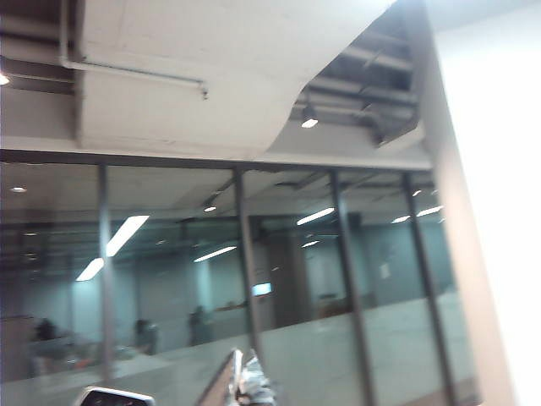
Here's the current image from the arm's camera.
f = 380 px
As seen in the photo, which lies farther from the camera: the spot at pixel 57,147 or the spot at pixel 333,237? spot at pixel 333,237
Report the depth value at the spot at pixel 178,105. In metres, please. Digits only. 2.44
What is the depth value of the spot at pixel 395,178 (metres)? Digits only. 4.59
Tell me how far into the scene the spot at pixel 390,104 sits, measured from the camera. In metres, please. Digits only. 4.14
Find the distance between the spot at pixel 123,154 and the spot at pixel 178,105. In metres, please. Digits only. 0.71
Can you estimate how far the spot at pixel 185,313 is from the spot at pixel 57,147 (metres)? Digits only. 1.58
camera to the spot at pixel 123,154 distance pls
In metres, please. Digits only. 2.85
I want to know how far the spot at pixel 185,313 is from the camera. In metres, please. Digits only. 3.16
